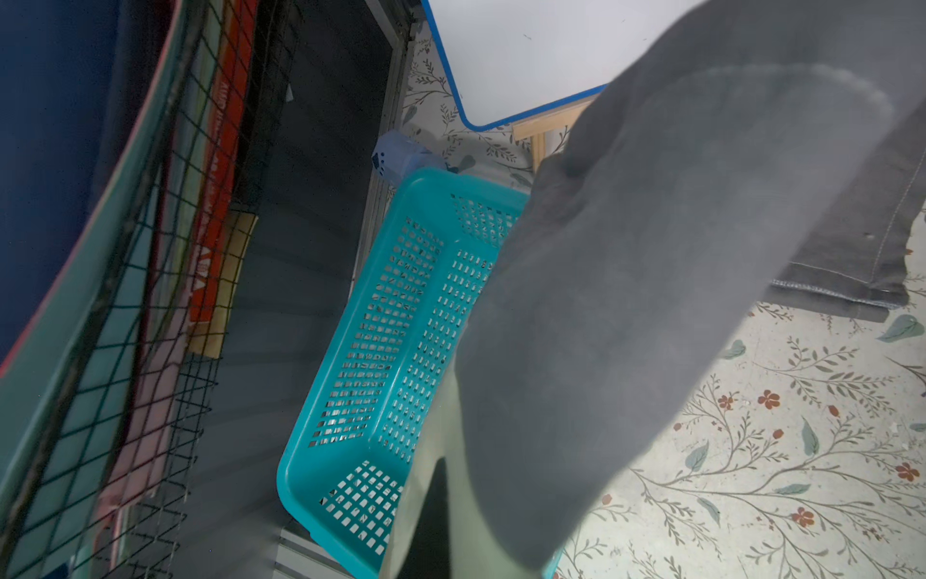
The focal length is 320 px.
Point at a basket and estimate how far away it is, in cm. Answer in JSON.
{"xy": [350, 351], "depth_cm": 34.1}
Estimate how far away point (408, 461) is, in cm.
40.0
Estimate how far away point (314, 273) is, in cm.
43.6
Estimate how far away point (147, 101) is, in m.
0.099
